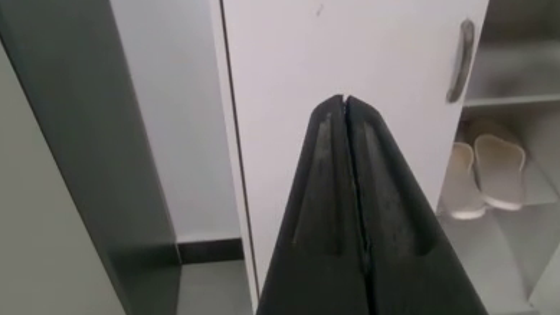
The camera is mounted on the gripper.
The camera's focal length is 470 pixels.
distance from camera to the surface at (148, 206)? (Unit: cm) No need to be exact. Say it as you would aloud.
Seventy-two centimetres.
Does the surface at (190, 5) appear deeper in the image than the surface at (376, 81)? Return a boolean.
True
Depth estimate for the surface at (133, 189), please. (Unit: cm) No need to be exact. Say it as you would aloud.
Sixty-five centimetres.
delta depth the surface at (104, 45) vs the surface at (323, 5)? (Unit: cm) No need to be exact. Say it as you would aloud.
Twenty centimetres.
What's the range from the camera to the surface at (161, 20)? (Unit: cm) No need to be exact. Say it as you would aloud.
Sixty-one centimetres.
